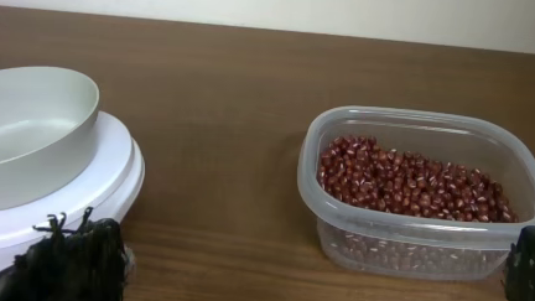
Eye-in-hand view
Q1. Along the line the hand is pointing, how far ahead of the fingertips does the bowl at pixel (13,115) lie? Round it.
A1. Approximately 0.20 m

Q2. Where is the bowl at pixel (13,115) left-right relative to the gripper fingers, and how far? Round it.
A2. Left: 0.24 m

